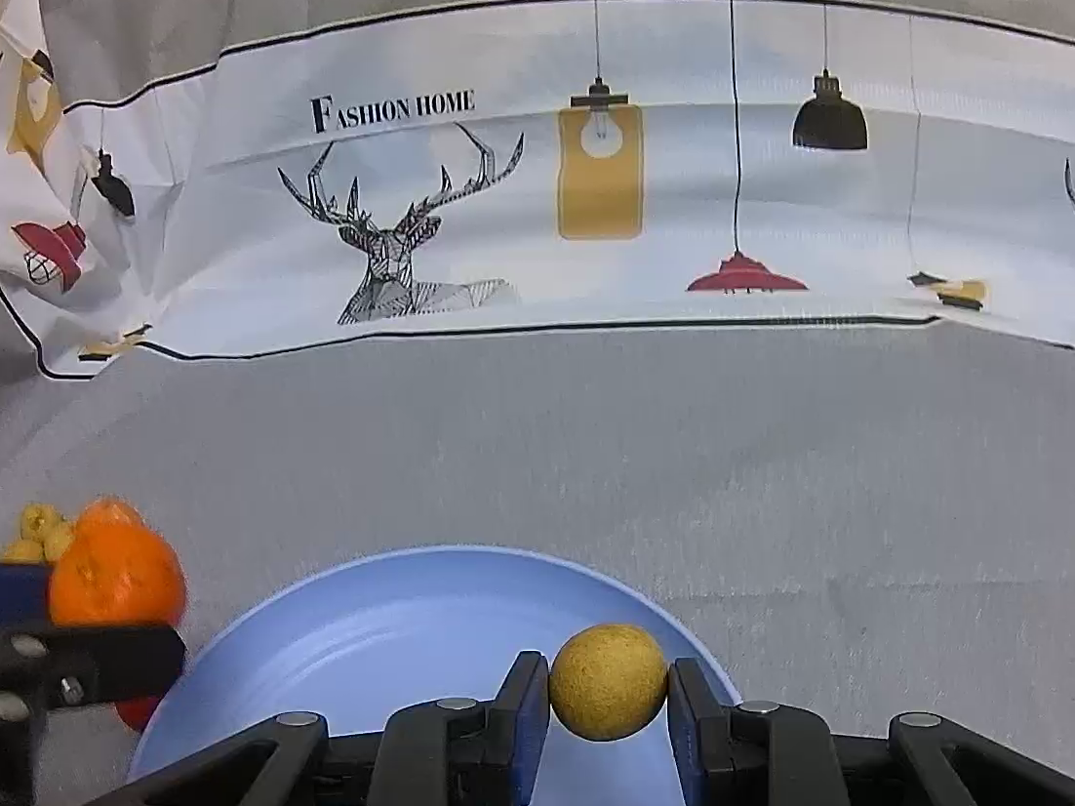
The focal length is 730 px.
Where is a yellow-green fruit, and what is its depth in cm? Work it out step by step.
Location: (608, 673)
Opposite edges: (608, 624), (608, 740)
Size in the image = 740 - 624 = 116 px
Real size ~ 2.4 cm
Depth = focal length * real size / size in the image = 730 * 2.4 / 116 = 15.1 cm
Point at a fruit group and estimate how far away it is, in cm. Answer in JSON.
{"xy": [120, 572], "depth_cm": 14.5}
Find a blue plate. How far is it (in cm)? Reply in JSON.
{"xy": [370, 638], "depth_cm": 25.5}
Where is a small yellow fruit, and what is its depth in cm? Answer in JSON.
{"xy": [39, 519], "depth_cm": 28.9}
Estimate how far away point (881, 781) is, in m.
0.088
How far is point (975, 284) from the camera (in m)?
0.443
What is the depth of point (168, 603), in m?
0.154
